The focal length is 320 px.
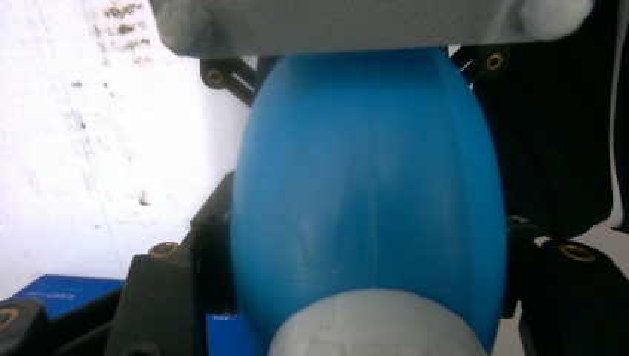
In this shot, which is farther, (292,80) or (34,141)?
(34,141)

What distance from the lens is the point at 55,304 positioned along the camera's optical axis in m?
0.277

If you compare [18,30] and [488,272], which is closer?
[488,272]

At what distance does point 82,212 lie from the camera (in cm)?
28.6

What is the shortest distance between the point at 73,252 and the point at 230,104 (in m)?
0.220

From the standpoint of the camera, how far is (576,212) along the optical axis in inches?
12.35

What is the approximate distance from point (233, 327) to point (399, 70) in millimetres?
261

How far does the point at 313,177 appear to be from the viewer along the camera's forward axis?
0.064 meters

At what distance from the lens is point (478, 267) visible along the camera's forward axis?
0.062 metres

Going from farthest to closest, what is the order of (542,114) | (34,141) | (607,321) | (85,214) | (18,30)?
(542,114)
(85,214)
(34,141)
(18,30)
(607,321)

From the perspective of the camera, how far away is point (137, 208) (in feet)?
0.911

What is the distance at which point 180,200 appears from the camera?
0.888 feet

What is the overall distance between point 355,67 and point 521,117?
0.317 metres

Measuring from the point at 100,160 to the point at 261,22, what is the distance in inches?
10.70

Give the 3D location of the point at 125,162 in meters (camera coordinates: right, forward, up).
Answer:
(-0.155, 0.263, 0.013)

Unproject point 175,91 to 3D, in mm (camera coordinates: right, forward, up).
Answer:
(-103, 237, 64)

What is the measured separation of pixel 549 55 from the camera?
290 millimetres
